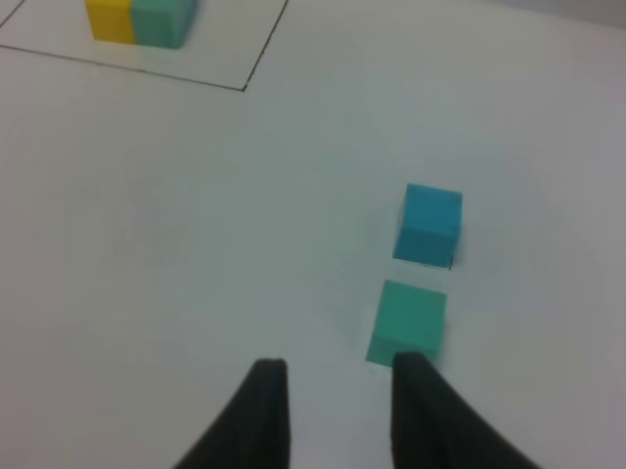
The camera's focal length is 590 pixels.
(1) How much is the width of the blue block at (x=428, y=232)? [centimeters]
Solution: Close to 4.2 cm.
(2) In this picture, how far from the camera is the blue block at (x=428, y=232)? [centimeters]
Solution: The camera is 40.5 cm from the blue block at (x=428, y=232).
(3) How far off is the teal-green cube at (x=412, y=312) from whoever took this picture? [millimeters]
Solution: 362 mm.
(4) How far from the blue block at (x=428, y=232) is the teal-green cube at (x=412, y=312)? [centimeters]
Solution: Just about 6.8 cm.
